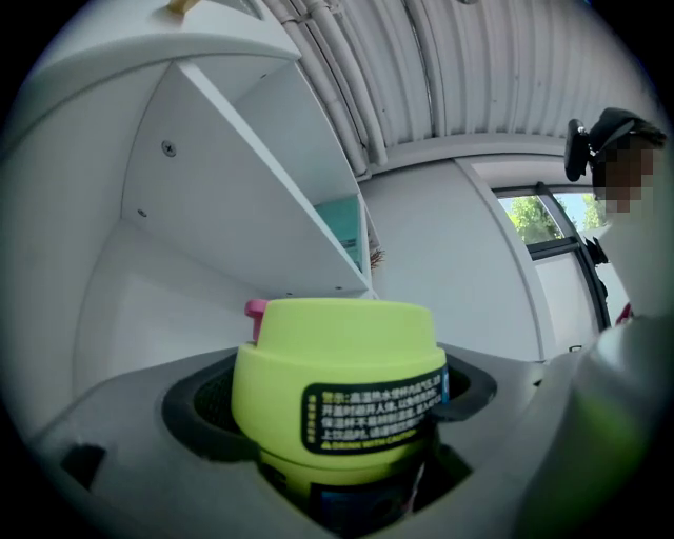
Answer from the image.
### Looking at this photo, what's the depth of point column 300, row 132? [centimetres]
30

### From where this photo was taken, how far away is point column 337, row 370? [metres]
0.07

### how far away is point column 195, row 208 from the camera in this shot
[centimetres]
13

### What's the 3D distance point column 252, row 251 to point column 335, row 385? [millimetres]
194

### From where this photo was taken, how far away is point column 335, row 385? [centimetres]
7

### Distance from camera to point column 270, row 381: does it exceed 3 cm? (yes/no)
Yes.

